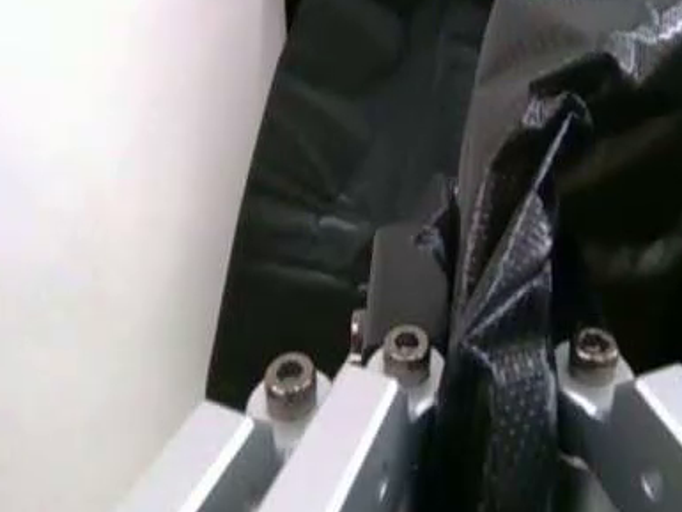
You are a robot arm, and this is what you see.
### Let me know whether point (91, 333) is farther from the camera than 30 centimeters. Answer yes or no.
Yes

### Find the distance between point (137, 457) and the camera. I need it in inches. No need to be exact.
17 inches

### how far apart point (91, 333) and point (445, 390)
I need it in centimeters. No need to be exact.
36 centimeters

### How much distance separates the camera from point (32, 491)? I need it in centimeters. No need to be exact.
43 centimeters

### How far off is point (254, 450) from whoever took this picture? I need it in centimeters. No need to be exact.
9 centimeters

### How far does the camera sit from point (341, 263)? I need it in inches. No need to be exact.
16 inches

